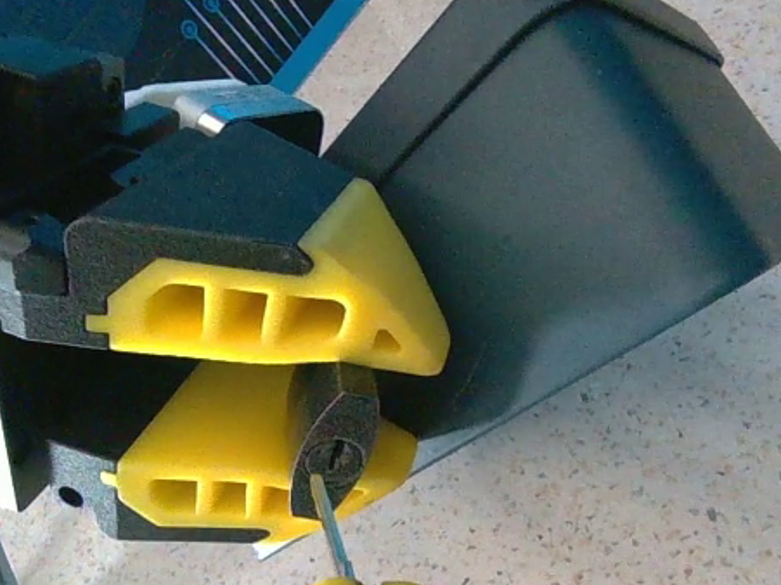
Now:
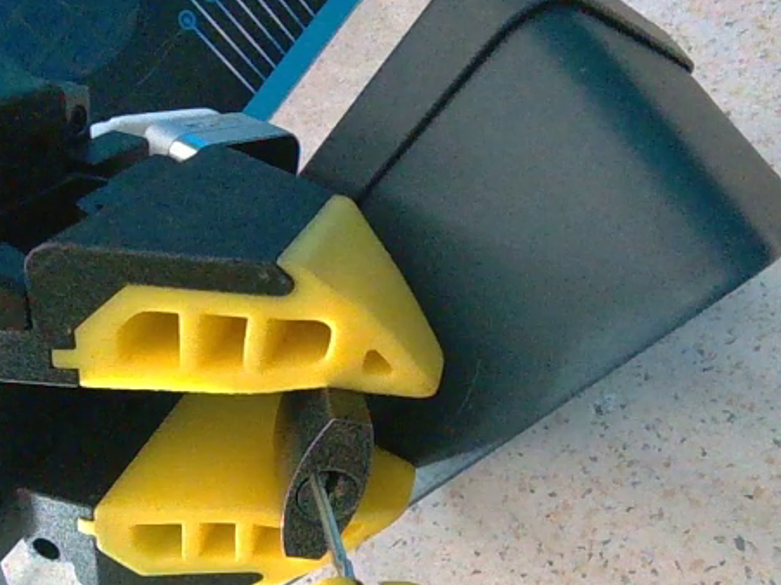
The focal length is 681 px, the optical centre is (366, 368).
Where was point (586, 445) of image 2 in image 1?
[572, 430]
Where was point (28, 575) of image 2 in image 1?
[33, 564]
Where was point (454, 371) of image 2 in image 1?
[459, 352]
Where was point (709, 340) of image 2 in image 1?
[686, 332]
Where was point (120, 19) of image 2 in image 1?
[124, 28]
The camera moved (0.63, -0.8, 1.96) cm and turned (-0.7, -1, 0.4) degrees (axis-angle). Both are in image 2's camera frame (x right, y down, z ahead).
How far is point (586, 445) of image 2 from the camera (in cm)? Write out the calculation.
Same point in image 1: (572, 430)
Lens distortion: small
Without the rotation = (572, 430) rotated by (0.7, 1, -0.4) degrees = (585, 420)
Parallax in y = 420 - 445 = -25 px
Pixels from centre = 420 - 368 = 52 px
Depth = (focal length * move down - pixels from centre * move ahead) / parallax = (681 * (-0.8) - 52 * 1.96) / (-25) = (-544.8 - 101.92) / (-25) = -646.72 / (-25) = 25.9 cm
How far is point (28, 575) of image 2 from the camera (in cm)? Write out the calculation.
Same point in image 1: (33, 564)
Lens distortion: small
Without the rotation = (33, 564) rotated by (0.7, 1, -0.4) degrees = (50, 556)
Parallax in x = 50 - 28 = 22 px
Pixels from centre = 50 - 366 = -316 px
Depth = (focal length * move right - pixels from centre * move ahead) / parallax = (681 * 0.63 - (-316) * 1.96) / 22 = (429.03 - (-619.36)) / 22 = 1048.39 / 22 = 47.7 cm
